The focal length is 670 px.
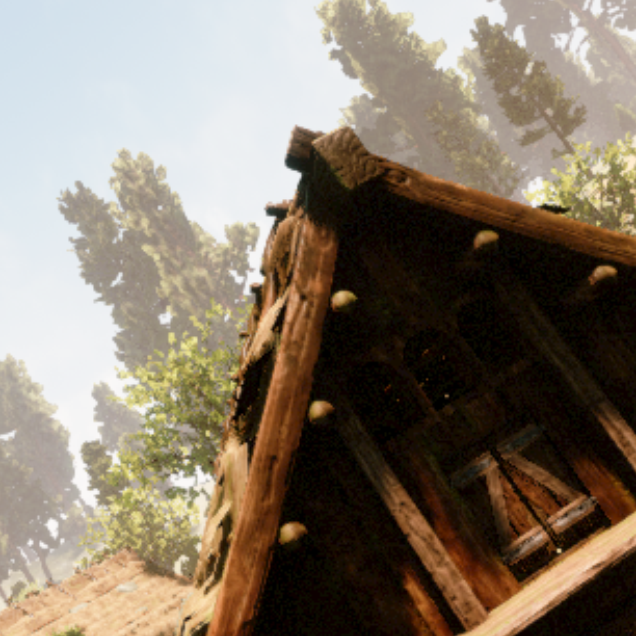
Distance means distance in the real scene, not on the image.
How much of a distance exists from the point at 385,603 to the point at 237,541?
4.80 ft

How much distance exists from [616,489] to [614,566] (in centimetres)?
94

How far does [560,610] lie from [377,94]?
84964 millimetres

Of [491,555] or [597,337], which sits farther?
[597,337]

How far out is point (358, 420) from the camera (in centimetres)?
580

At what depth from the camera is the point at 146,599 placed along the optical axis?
1168 inches

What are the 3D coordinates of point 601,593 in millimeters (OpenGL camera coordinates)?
(2243, -2235, -5386)

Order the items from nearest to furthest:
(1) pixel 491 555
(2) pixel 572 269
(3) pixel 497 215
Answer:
(1) pixel 491 555 → (3) pixel 497 215 → (2) pixel 572 269

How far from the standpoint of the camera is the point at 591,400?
6286mm

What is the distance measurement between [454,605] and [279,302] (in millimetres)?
2979

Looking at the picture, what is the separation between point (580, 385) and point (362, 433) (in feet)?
6.79

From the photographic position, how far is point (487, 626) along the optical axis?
5146 millimetres

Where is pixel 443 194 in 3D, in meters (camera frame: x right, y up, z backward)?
(1.05, 1.02, -6.30)

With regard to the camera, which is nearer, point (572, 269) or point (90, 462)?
point (572, 269)

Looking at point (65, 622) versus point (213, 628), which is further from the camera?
point (65, 622)

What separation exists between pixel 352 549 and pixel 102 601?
1116 inches

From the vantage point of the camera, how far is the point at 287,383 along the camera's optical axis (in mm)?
5360

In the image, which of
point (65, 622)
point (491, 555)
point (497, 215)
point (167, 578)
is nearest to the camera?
point (491, 555)

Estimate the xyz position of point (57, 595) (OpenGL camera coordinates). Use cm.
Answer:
(-1264, -1345, -2927)

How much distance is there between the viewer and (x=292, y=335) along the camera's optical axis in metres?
5.54

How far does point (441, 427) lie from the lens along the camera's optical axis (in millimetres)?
6060

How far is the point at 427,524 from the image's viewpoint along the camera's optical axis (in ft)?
18.2

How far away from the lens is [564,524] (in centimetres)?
592
